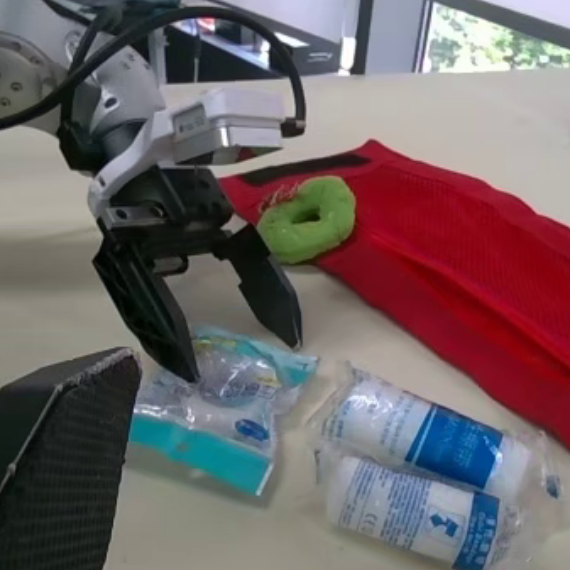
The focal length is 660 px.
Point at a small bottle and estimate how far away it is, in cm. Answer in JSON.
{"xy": [464, 528], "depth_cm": 24.0}
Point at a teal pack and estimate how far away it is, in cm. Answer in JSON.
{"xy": [212, 425], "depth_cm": 29.8}
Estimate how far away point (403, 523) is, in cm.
24.6
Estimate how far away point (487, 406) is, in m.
0.32
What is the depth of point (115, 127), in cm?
32.8
